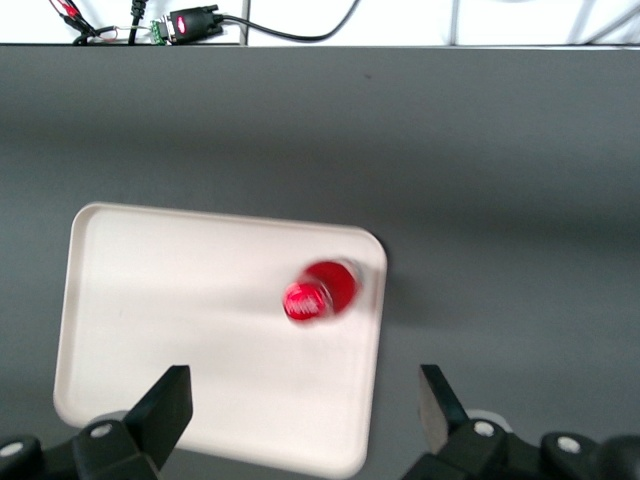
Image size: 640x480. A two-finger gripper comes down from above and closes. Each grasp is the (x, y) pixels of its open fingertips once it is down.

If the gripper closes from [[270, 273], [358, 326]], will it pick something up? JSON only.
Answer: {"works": true}

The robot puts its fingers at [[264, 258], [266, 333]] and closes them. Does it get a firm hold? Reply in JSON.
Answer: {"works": false, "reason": "misses"}

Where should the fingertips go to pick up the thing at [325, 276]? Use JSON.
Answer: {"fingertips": [[303, 345], [327, 252]]}

